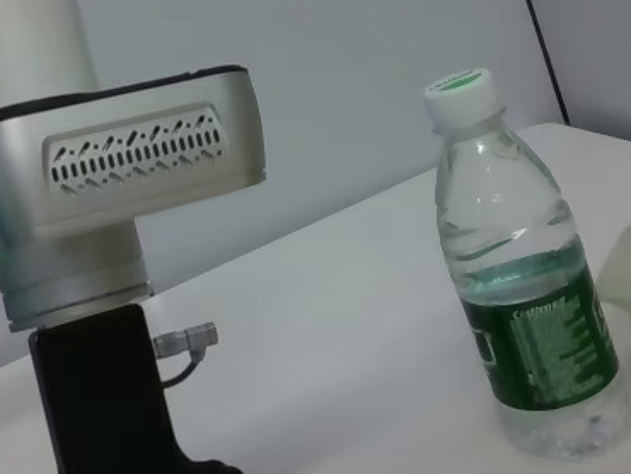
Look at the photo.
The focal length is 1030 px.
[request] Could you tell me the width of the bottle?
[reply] About 5.8 centimetres
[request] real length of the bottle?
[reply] About 17.8 centimetres
